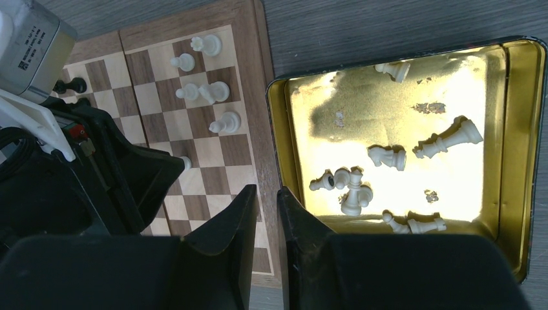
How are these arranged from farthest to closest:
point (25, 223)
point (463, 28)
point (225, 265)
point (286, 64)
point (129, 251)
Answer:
point (286, 64), point (463, 28), point (25, 223), point (225, 265), point (129, 251)

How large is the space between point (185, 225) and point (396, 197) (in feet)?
0.744

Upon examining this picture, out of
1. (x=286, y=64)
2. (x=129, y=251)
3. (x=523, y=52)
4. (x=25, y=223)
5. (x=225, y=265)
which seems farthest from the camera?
(x=286, y=64)

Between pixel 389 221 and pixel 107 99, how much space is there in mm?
317

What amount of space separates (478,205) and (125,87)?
352mm

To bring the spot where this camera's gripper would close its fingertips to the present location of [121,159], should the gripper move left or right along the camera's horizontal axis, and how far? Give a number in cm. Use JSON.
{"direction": "left", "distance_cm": 10.0}

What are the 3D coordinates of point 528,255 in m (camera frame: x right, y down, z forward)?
(0.179, 0.067, 0.192)

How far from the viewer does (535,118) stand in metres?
0.168

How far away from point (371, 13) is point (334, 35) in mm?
32

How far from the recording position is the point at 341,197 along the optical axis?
0.890 feet

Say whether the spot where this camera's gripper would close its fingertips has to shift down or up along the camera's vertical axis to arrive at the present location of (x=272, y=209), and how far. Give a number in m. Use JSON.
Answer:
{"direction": "down", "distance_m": 0.033}

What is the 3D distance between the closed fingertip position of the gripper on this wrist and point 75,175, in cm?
10.4

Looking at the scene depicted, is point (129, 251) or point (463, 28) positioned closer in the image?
point (129, 251)

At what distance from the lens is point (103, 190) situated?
0.165 m

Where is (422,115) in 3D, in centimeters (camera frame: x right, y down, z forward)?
(12.4, -3.5, 22.7)

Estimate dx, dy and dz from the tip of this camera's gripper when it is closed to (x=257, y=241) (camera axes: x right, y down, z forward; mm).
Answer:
(-11, 70, 145)

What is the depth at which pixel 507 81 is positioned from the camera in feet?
0.662

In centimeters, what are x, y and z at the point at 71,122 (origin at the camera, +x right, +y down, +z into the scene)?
(-10.9, -2.0, 15.1)

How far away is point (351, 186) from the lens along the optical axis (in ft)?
0.834

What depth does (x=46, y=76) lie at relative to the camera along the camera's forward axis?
143 millimetres

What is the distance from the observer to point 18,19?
123 millimetres

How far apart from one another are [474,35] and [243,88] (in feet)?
0.598

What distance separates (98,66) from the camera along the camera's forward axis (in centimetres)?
29.5

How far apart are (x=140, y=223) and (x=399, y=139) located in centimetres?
21.7

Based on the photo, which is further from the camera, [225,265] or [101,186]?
[101,186]

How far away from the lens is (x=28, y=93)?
5.50 inches
